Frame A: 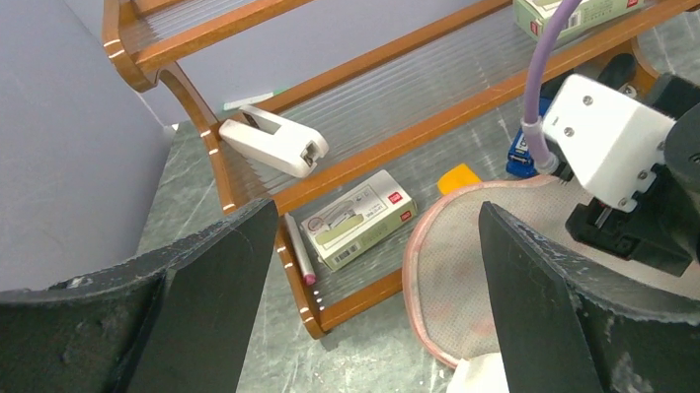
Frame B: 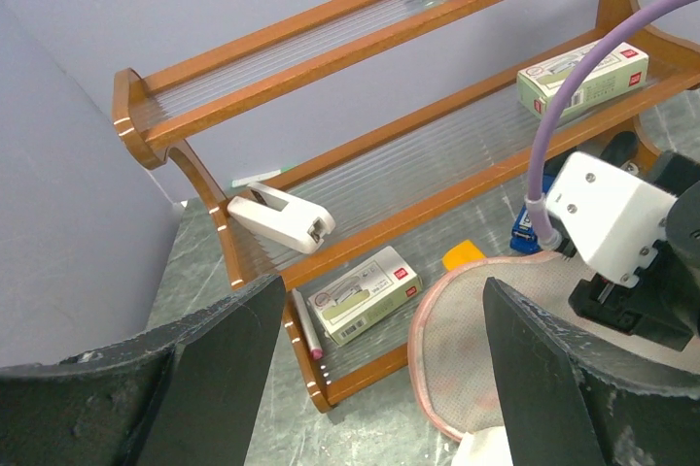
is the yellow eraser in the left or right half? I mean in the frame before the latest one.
right
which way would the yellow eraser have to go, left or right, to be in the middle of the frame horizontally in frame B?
left
